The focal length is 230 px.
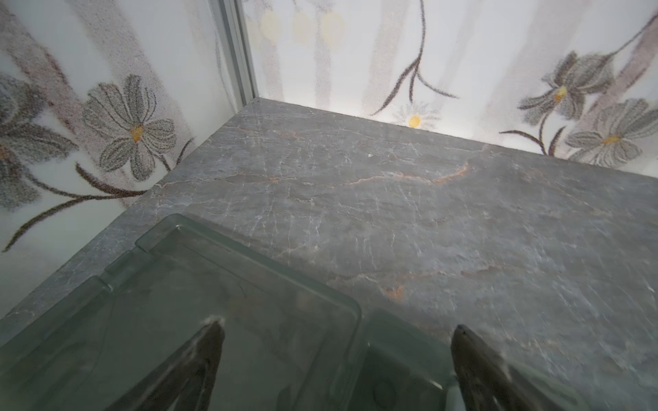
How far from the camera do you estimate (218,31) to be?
35.3 centimetres

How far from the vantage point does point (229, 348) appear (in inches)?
6.42

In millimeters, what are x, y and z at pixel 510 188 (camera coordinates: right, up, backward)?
(223, 17, -295)

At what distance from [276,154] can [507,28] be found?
0.343 m

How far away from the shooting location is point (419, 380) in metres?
0.155

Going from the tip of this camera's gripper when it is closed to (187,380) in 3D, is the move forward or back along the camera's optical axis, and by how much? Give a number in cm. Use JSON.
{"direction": "back", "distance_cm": 2.0}

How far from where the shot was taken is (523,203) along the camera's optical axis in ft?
0.915

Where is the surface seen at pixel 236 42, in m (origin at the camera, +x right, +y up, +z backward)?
(-0.162, 0.243, -0.371)

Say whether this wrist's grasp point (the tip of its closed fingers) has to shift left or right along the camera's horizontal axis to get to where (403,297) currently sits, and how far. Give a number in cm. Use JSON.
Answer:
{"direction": "right", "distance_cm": 5.8}

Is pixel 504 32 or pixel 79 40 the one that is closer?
pixel 79 40

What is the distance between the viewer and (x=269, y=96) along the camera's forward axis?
442mm

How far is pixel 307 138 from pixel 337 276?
0.684 ft

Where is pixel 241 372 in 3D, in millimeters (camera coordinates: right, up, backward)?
(-65, -107, -154)

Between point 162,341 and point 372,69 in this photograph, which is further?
point 372,69

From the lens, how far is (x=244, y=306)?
182mm

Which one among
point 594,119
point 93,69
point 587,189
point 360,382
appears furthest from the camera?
point 594,119

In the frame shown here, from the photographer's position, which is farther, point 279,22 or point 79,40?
point 279,22

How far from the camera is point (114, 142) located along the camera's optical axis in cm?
25.8

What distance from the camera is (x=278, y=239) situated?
22.7cm

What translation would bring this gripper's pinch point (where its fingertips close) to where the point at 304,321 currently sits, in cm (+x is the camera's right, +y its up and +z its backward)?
(-2.4, -3.5, -8.2)

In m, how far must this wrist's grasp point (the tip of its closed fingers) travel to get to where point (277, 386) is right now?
0.092

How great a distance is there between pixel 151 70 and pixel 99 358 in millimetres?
286

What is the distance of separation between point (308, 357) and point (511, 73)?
0.422 metres

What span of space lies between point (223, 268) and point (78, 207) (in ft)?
0.590

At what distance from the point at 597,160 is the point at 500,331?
38.0cm

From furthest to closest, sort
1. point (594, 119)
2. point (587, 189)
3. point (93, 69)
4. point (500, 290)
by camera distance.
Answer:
point (594, 119), point (587, 189), point (93, 69), point (500, 290)

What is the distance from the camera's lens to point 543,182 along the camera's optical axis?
0.308 metres
